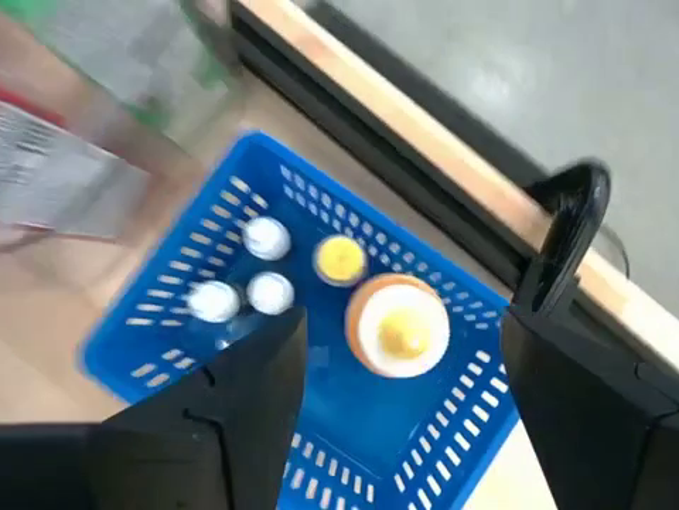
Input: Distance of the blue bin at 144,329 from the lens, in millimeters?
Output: Approx. 204 mm.
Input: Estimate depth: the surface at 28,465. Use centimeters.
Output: Approx. 3.8 cm.
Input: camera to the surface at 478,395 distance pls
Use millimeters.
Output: Approx. 200 mm.
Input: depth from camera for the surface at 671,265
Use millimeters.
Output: Approx. 1034 mm.
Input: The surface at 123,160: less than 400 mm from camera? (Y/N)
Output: Y.
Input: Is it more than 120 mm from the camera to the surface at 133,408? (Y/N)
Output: N.
